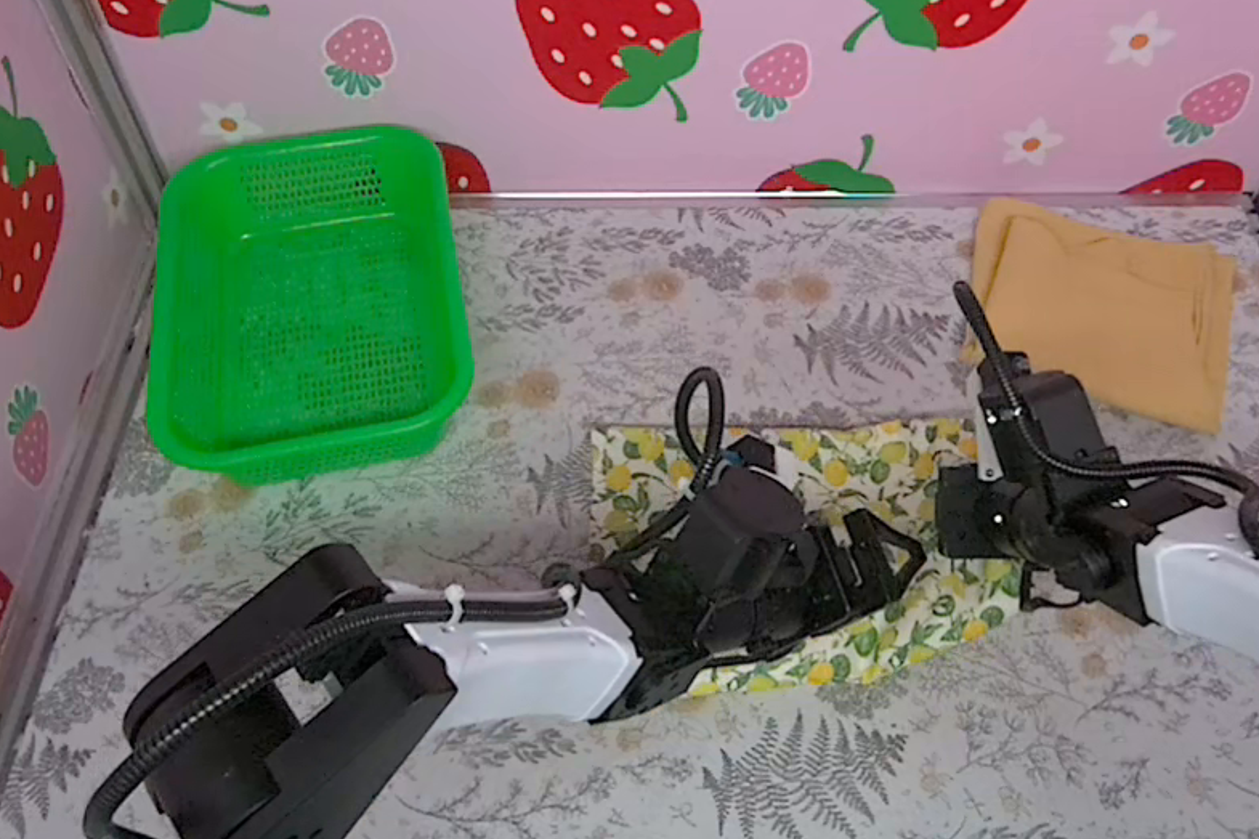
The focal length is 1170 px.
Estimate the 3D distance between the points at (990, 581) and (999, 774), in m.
0.145
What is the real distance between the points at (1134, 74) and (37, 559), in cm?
112.0
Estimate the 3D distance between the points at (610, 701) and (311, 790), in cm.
23.0
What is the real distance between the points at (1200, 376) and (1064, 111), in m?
0.305
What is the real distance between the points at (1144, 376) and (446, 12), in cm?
73.5
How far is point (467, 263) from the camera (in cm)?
118.9
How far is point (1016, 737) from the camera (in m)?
0.885
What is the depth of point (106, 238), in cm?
118.0
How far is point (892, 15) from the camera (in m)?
1.108
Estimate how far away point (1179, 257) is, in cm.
119.2
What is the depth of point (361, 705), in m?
0.479
